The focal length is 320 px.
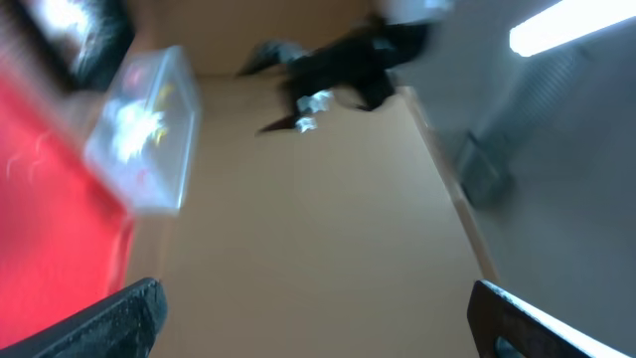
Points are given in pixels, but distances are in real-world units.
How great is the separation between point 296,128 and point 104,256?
371 millimetres

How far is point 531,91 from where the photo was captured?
2.121 meters

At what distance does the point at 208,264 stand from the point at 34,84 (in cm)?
50.5

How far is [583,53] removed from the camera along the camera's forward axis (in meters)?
1.903

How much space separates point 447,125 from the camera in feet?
7.961

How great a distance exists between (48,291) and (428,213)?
31.16 inches

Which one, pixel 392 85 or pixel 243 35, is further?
pixel 243 35

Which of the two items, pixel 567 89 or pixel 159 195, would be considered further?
pixel 567 89

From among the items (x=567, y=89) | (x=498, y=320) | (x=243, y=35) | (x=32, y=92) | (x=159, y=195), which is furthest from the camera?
(x=567, y=89)

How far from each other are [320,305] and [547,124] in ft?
7.030

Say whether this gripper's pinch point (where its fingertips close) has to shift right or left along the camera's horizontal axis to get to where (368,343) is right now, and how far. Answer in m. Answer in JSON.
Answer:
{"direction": "right", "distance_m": 0.112}

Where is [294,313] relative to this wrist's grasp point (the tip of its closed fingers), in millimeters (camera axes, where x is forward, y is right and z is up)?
(613, -45, -264)

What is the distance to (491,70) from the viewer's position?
2.287 meters

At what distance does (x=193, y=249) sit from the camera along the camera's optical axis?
0.801m

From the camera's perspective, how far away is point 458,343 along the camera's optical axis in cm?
67.3

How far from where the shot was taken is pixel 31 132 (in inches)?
15.48

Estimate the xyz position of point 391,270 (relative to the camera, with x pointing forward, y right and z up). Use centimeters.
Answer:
(76.9, 18.1, -22.2)

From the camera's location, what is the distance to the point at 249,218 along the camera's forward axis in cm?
85.6

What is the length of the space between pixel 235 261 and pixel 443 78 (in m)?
2.117

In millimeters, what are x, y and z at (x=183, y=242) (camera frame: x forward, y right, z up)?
(812, -333, -162)

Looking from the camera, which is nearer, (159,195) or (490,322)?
(490,322)

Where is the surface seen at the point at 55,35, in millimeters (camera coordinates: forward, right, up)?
(448, -365, 200)

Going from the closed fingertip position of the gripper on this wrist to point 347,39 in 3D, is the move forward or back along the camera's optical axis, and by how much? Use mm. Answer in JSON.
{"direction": "forward", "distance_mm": 334}

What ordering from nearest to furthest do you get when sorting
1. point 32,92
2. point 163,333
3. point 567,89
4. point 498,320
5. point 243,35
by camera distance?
point 498,320
point 32,92
point 163,333
point 243,35
point 567,89

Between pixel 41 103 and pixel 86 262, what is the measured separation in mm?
228

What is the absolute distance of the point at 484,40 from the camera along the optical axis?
86.68 inches

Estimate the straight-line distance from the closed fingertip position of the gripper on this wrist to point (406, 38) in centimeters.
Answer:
38.0
